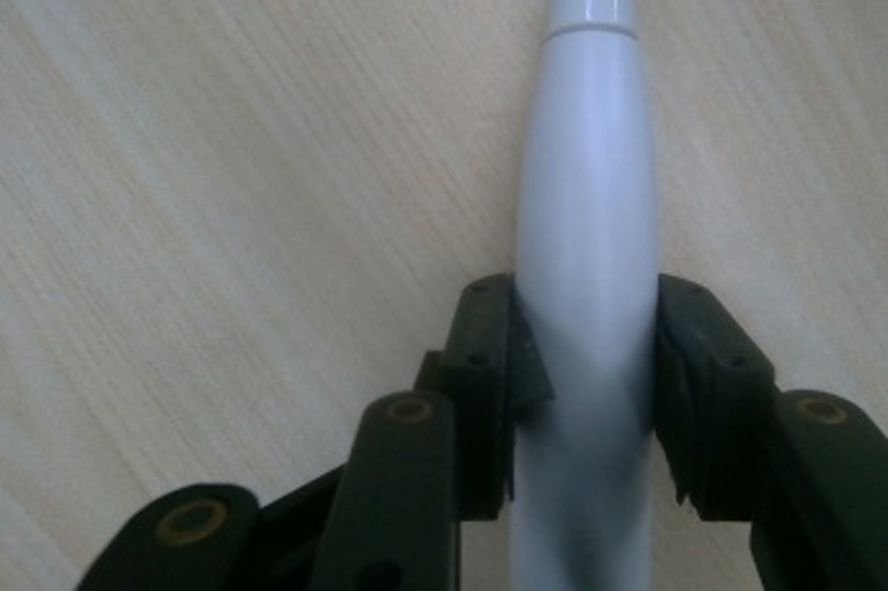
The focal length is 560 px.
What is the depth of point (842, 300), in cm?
11.8
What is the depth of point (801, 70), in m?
0.114
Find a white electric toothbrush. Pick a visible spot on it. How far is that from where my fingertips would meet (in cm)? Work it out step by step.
Where the fingertips would meet: at (572, 314), depth: about 11.2 cm
White electric toothbrush: at (587, 230), depth: about 8.4 cm
Ahead = object depth - fingertip depth = 8.4 - 11.2 = -2.8 cm
Right of the fingertips: about 0.0 cm
Down from the fingertips: about -1.4 cm
Straight-line distance = sqrt(ahead^2 + right^2 + down^2) = sqrt((-2.8)^2 + 0.0^2 + (-1.4)^2) = 3.1 cm
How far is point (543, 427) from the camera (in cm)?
8.7
